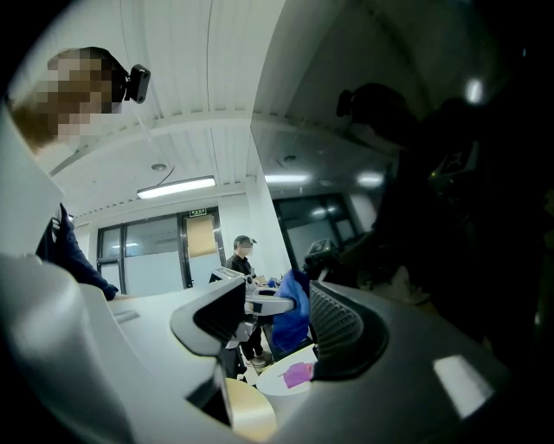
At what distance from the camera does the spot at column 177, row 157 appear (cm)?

154.6

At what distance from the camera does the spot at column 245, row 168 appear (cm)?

230.2

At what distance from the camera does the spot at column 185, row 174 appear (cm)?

192.1

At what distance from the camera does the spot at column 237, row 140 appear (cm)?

167.6

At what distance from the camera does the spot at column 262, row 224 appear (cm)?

243.9

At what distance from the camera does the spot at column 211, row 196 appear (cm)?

245.6

